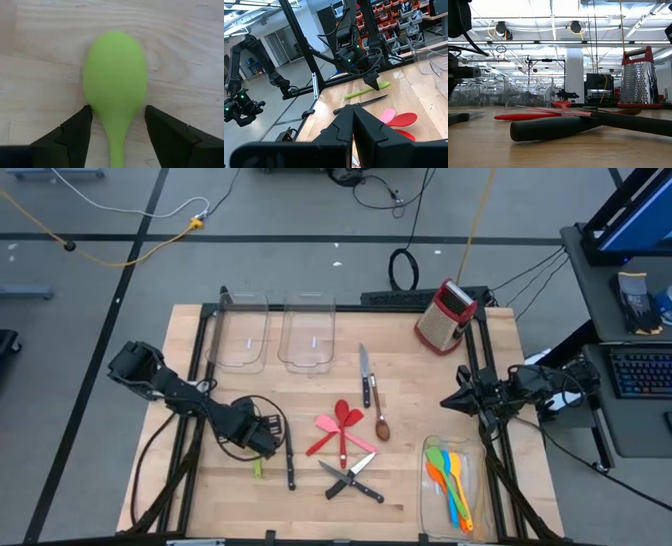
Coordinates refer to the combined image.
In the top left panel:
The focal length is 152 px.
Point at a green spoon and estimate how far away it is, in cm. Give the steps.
Location: (114, 89)
Endpoints: (87, 99), (143, 99)
Size in pixels = 143 - 87 = 56 px
Real size ≈ 3.3 cm
Distance = focal length · real size / size in pixels = 152 · 3.3 / 56 = 9.0 cm
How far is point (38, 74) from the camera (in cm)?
8.9
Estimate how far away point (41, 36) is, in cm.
8.6
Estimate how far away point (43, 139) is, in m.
0.063
